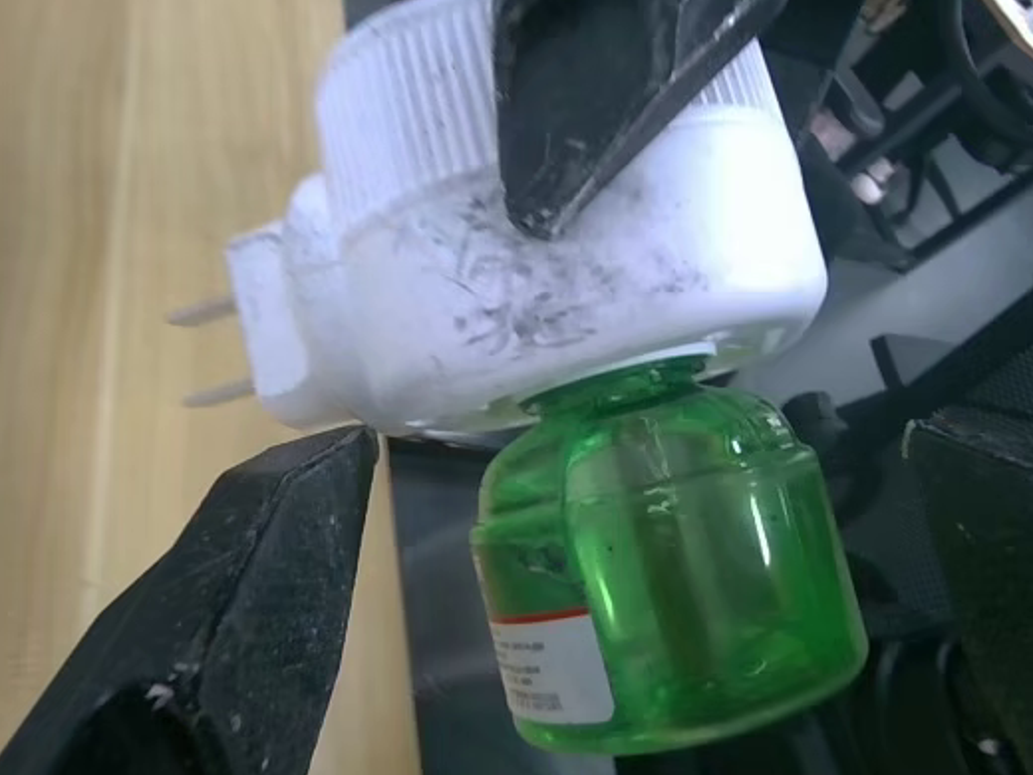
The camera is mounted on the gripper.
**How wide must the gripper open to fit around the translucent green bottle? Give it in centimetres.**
4.0 centimetres

